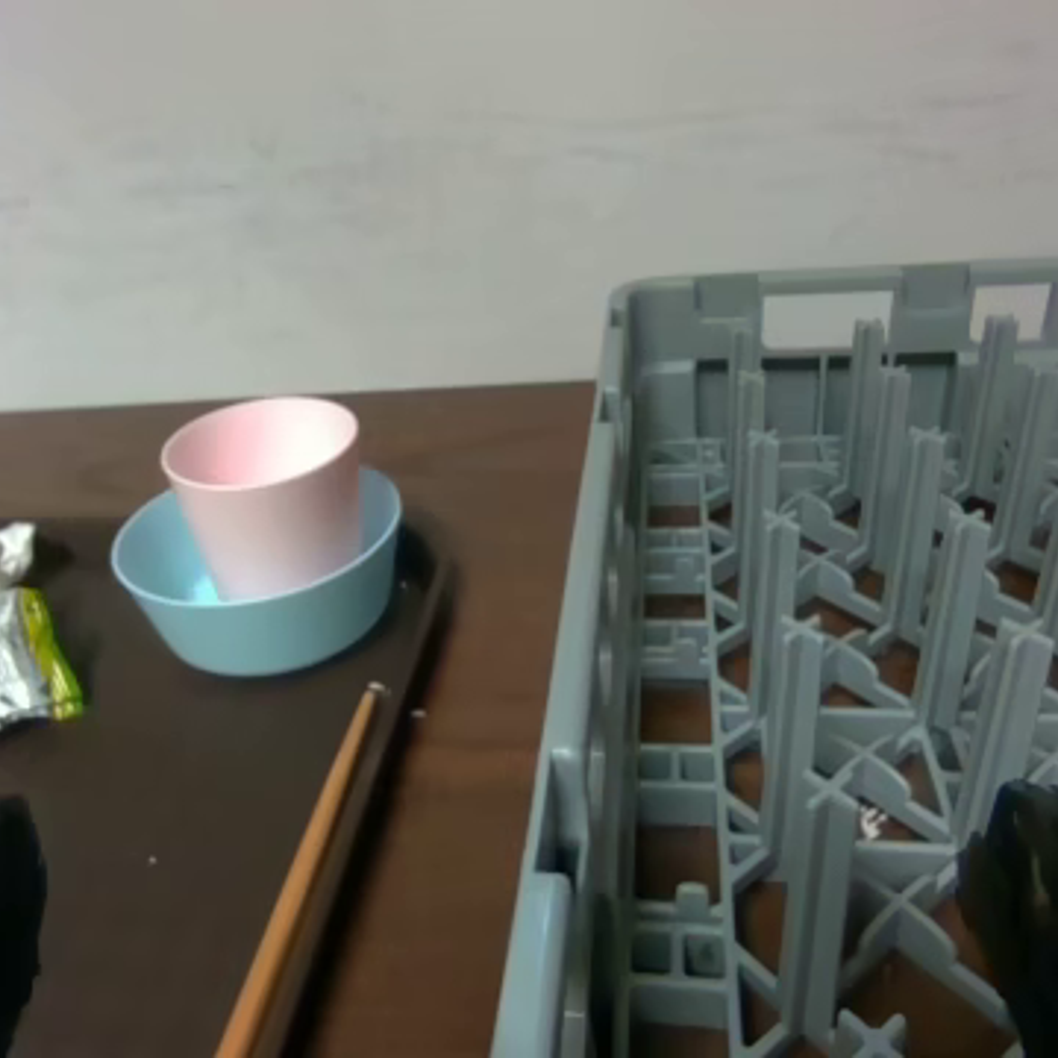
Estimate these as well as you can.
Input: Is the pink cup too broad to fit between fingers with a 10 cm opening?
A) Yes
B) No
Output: B)
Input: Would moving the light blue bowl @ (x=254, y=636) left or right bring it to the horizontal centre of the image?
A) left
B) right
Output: B)
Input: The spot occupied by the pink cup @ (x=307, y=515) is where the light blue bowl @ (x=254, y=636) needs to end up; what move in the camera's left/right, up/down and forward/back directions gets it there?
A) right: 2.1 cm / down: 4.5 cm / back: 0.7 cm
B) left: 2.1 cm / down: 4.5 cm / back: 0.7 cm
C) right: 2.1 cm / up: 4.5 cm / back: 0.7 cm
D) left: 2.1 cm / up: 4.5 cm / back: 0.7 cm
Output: C)
